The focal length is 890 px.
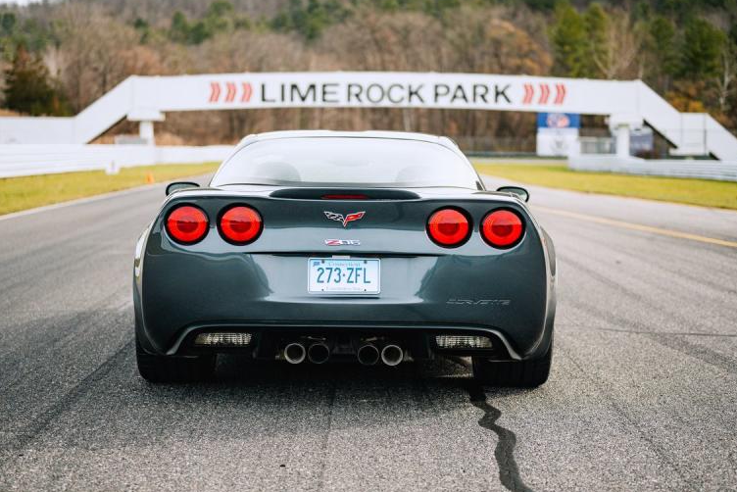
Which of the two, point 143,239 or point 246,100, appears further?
point 246,100

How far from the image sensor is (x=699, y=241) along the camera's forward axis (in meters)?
12.2

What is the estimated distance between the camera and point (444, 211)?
4.02m

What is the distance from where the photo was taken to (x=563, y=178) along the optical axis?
36.0 meters

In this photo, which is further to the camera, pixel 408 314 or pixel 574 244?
pixel 574 244

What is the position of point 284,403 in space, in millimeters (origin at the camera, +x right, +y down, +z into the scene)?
(-392, 735, 4158)

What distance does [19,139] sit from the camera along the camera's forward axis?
41.4m

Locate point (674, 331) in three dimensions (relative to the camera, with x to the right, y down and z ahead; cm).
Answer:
(206, 58, 604)

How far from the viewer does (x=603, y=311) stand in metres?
6.81

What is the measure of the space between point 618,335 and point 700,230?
8.56 meters

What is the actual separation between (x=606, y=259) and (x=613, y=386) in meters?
5.68

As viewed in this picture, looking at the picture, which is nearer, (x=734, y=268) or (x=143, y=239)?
(x=143, y=239)

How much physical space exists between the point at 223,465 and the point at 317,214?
1.20 metres

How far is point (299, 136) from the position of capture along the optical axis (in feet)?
17.6

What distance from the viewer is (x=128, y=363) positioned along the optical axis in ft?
16.1

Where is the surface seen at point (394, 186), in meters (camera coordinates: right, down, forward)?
(0.13, -0.29, 4.41)

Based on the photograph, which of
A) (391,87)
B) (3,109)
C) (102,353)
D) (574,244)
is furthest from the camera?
(3,109)

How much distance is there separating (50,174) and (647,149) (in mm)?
49103

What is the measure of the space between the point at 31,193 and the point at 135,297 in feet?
59.6

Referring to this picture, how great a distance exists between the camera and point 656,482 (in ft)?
10.3

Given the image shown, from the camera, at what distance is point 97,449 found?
3.43m

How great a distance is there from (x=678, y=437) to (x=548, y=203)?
1677cm

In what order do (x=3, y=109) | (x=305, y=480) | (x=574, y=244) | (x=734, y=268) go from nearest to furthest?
(x=305, y=480) < (x=734, y=268) < (x=574, y=244) < (x=3, y=109)
